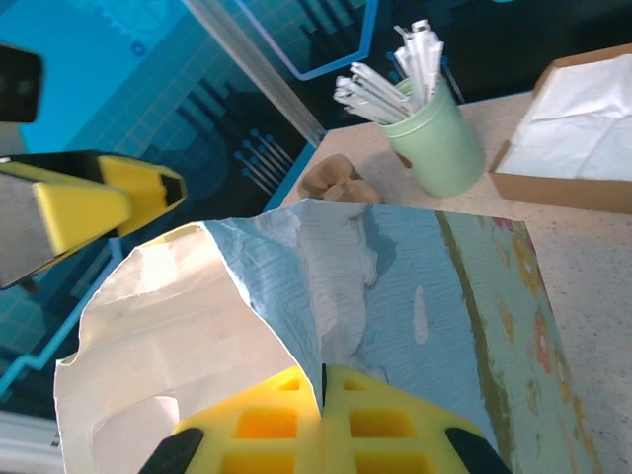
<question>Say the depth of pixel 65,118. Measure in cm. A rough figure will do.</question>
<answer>71</answer>
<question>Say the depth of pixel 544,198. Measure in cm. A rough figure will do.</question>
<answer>47</answer>
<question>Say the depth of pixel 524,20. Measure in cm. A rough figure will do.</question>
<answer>55</answer>
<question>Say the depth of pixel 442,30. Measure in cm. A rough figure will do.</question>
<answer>63</answer>
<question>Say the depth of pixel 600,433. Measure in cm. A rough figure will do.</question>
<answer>32</answer>
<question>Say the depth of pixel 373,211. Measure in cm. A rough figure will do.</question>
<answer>14</answer>
